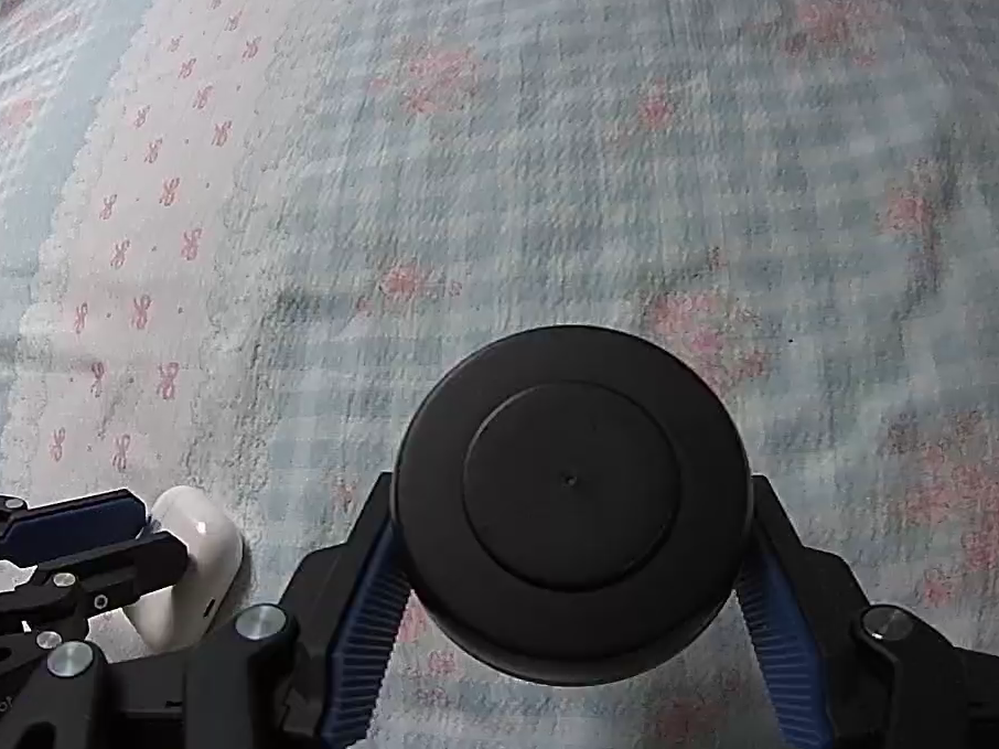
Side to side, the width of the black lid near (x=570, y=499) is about 5 cm.
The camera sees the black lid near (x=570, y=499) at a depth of 9 cm.
